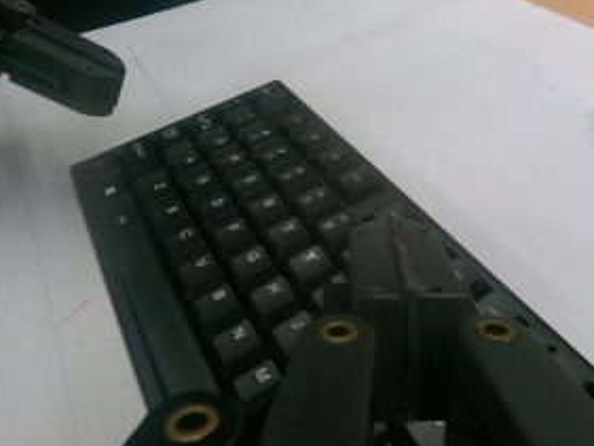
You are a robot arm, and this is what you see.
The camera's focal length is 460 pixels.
What's the depth to the letter keys at (250,250)? I need it in meters. Just the number. Answer: 0.189
Is point (559,47) farther from the camera than point (265,292), or is it the other way around? Answer: point (559,47)
I'm trying to figure out how much farther back point (453,163) is than point (89,444). Any idea? I need it in meters. Just the number. Answer: 0.070
Depth check: is point (17,104) in front of point (284,5) from the camera's point of view? Return a boolean. Answer: True
